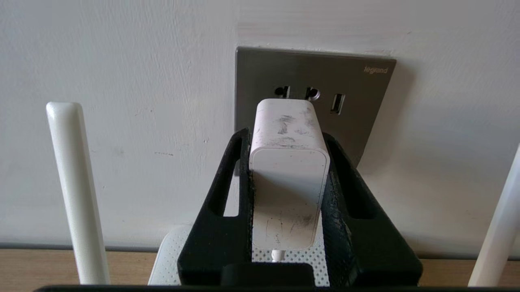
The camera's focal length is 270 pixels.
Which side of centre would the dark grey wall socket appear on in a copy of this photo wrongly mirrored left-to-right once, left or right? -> Left
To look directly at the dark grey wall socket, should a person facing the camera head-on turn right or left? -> Left
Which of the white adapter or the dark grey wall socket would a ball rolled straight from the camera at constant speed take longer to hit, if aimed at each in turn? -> The dark grey wall socket
